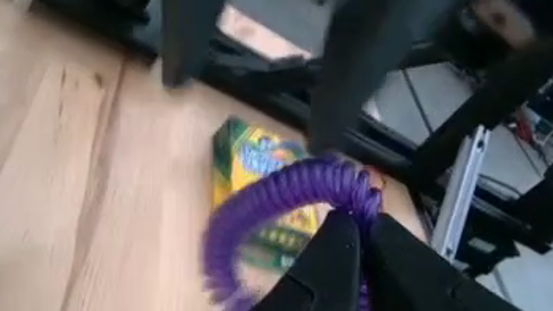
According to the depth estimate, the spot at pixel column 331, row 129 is 118 millimetres from the camera.
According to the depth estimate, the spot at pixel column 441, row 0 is 133 millimetres from the camera.
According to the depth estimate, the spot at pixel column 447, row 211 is 514 millimetres from the camera.
